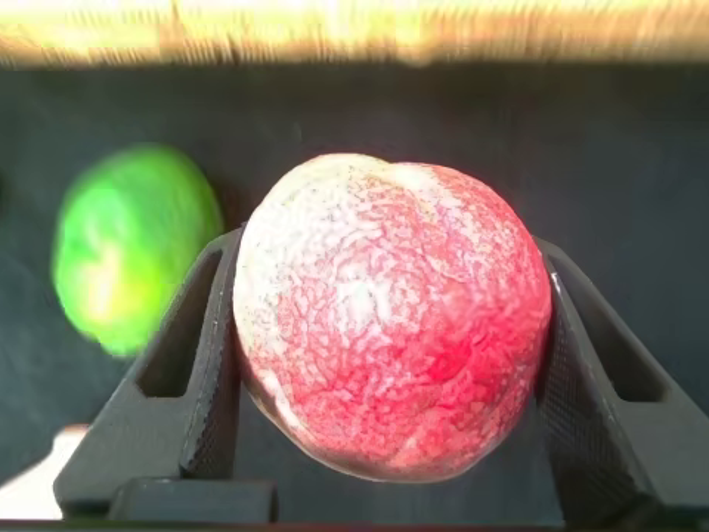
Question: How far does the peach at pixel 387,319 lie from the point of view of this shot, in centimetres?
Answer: 8.3 cm.

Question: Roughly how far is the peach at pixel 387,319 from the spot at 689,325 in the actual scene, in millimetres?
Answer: I get 196 mm.

